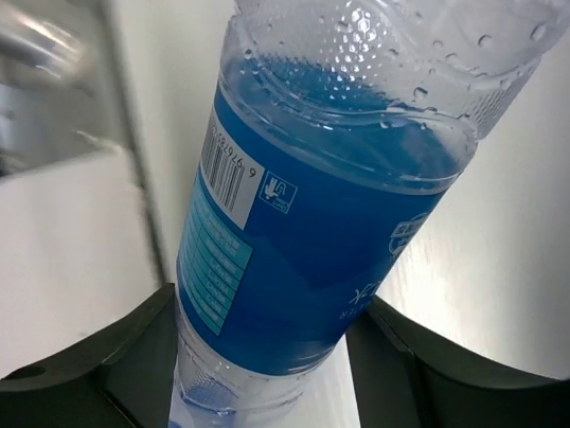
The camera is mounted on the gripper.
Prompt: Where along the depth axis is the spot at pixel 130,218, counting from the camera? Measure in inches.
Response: Around 9.8 inches

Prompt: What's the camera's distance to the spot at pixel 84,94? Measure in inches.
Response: Around 9.8 inches

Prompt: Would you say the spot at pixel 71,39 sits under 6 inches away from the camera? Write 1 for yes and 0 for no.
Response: 0

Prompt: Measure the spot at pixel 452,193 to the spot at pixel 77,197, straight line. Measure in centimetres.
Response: Around 21.8 centimetres

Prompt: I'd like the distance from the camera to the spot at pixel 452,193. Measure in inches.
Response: Around 8.7 inches

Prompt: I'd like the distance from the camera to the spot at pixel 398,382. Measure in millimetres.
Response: Around 86 millimetres

